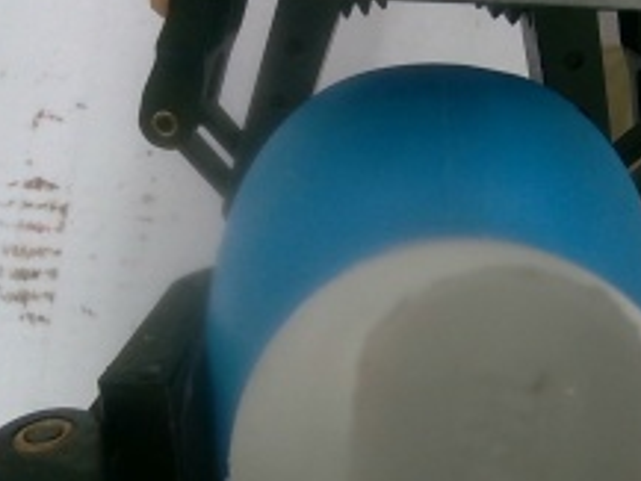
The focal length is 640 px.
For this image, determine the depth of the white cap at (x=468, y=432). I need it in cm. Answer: 5.2 cm
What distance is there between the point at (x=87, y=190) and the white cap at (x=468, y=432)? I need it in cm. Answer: 30.4 cm
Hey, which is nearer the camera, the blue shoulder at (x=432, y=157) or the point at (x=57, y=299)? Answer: the blue shoulder at (x=432, y=157)
